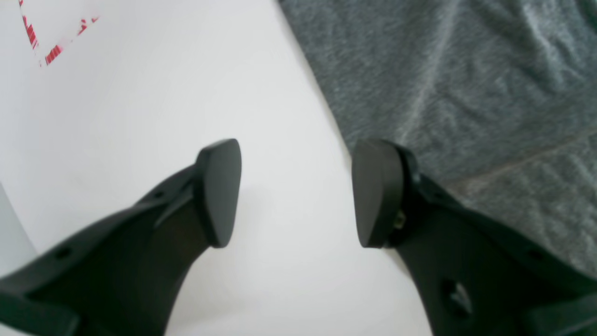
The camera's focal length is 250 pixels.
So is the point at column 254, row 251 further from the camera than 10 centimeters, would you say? yes
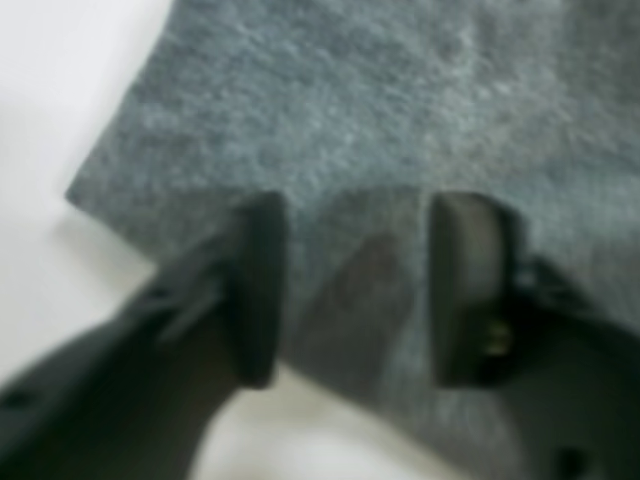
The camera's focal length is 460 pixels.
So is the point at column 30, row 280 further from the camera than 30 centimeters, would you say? no
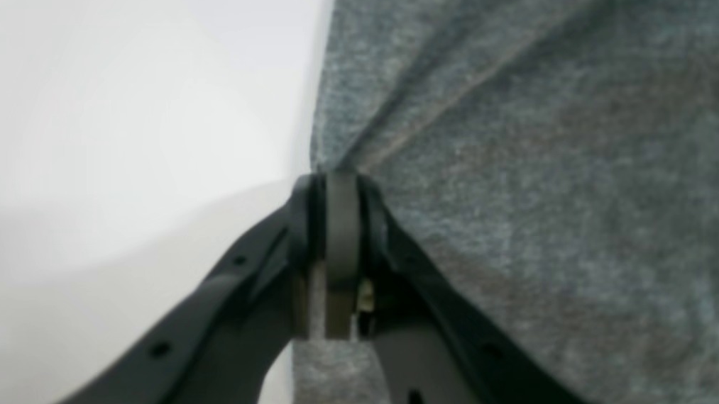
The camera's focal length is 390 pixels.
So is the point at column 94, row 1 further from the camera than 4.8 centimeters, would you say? yes
